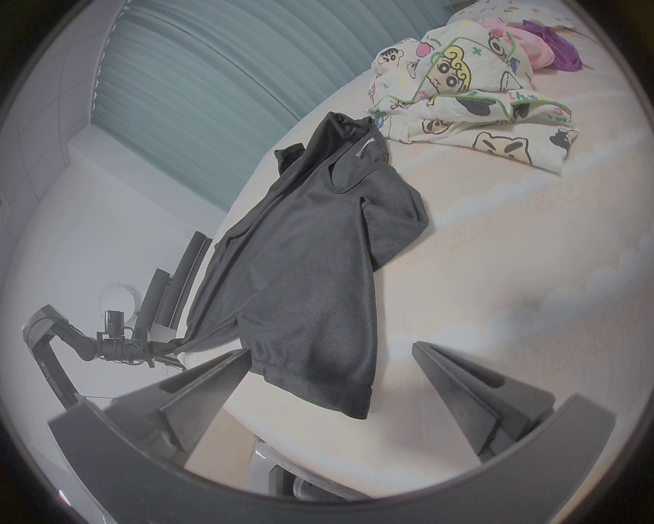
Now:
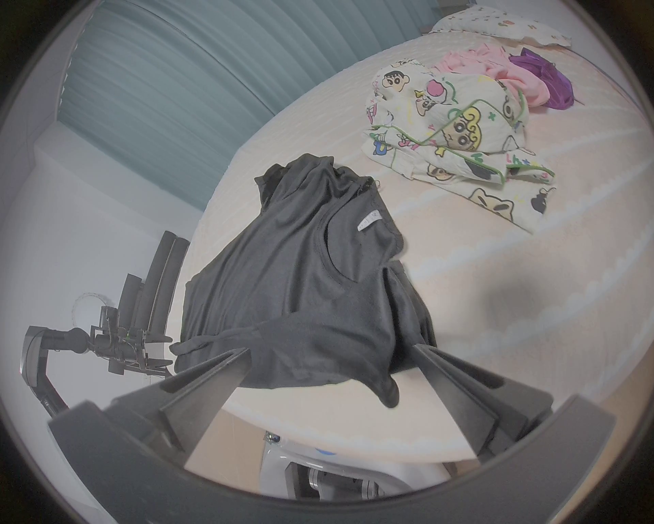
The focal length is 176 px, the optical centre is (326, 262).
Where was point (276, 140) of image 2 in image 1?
[294, 140]
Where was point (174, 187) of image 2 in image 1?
[206, 191]
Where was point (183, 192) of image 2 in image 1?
[214, 196]
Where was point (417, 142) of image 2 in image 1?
[410, 102]
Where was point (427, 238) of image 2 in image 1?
[424, 194]
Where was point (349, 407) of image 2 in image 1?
[309, 406]
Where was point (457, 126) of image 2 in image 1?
[441, 67]
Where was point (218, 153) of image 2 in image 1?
[247, 159]
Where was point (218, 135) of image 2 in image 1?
[247, 142]
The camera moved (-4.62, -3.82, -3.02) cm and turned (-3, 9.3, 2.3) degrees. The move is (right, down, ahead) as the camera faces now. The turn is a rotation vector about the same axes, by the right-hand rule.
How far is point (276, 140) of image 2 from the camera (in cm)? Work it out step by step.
Same point in image 1: (294, 140)
Lens distortion: too large to triangulate
Depth by eye ≈ 59.6 cm
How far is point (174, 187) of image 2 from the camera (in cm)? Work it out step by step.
Same point in image 1: (206, 191)
Lens distortion: too large to triangulate
Depth by eye ≈ 171.2 cm
